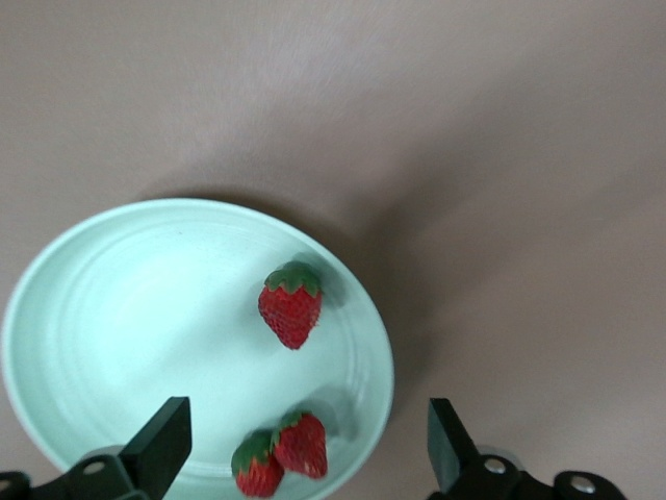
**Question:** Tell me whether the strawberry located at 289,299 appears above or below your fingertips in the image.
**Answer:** The strawberry located at 289,299 appears above the fingertips in the image.

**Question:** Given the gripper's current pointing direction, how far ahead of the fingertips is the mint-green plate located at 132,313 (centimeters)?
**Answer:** Still 5.7 centimeters.

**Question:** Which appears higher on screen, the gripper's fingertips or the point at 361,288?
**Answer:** The point at 361,288 is higher in the picture.

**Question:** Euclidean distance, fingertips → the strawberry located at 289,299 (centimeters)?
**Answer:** That's about 5.1 centimeters.

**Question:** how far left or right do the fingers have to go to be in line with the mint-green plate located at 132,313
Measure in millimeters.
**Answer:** Probably 101 millimeters to the left.

